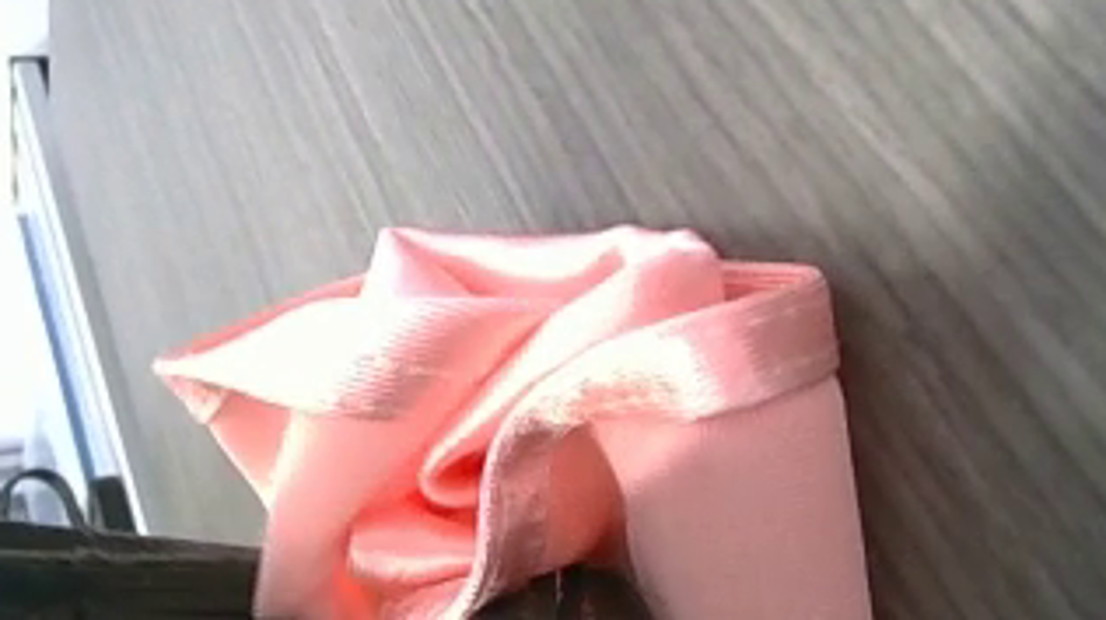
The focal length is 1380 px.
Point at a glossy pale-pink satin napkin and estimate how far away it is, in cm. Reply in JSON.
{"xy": [481, 415], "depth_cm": 12.6}
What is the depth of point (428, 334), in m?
0.13
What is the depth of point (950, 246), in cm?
10.8
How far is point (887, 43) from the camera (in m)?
0.11
